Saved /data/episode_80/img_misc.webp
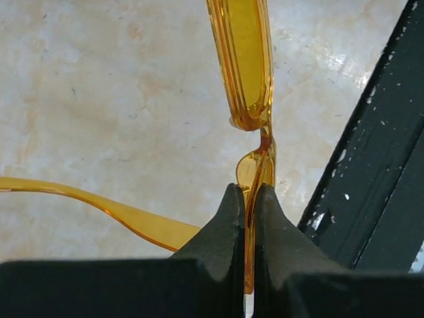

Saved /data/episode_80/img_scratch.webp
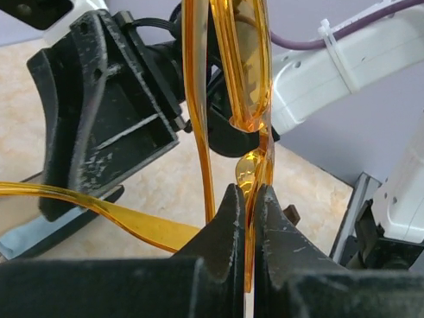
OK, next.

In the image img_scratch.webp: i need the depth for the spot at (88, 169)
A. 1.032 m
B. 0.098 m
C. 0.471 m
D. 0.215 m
D
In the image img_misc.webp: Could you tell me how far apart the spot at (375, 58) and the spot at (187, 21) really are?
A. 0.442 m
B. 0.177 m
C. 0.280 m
B
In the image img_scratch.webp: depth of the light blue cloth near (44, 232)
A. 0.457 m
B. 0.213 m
A
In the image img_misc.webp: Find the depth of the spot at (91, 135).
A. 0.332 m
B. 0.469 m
A
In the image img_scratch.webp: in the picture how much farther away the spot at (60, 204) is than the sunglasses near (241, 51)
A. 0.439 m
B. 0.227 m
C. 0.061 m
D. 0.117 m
D
